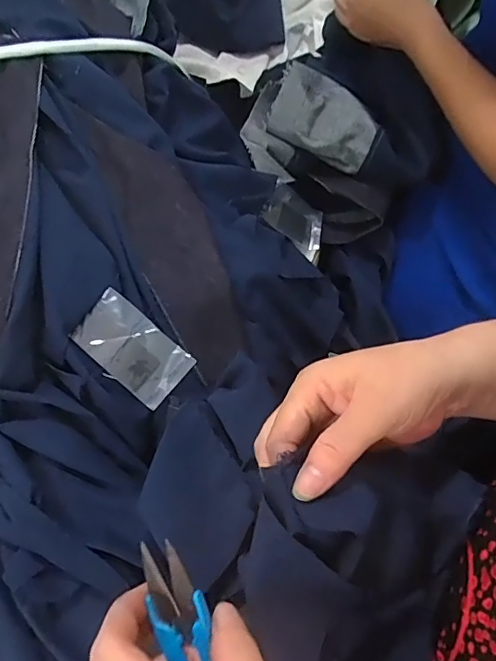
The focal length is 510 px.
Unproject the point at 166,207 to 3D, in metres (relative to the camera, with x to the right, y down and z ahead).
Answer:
(-0.072, -0.109, 0.456)

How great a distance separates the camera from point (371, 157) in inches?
22.03

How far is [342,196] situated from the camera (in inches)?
22.83

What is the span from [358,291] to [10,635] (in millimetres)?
468

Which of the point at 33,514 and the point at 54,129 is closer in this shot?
the point at 33,514

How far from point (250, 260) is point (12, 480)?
0.265m

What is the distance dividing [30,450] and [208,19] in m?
0.714

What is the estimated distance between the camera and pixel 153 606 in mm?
254

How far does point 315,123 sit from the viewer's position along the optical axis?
1.863 feet

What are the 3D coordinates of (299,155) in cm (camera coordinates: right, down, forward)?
(5.7, -19.6, 57.6)

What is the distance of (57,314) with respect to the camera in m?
0.409

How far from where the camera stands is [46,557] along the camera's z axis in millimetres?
375

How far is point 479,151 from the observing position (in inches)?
19.83

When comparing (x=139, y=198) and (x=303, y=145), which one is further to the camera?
(x=303, y=145)

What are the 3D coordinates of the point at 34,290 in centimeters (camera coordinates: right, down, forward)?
(-16.9, -3.2, 40.6)

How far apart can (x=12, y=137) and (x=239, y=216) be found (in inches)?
8.31

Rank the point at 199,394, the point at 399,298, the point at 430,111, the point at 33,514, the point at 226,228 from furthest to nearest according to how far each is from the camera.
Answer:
1. the point at 399,298
2. the point at 430,111
3. the point at 226,228
4. the point at 199,394
5. the point at 33,514

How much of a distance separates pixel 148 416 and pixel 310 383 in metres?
0.177

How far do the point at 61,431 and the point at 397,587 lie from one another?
261mm

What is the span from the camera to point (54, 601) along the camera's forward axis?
37.7 centimetres

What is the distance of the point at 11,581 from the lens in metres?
0.376

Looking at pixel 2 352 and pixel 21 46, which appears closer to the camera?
pixel 2 352

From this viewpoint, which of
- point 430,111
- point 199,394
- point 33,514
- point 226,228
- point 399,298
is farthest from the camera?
point 399,298
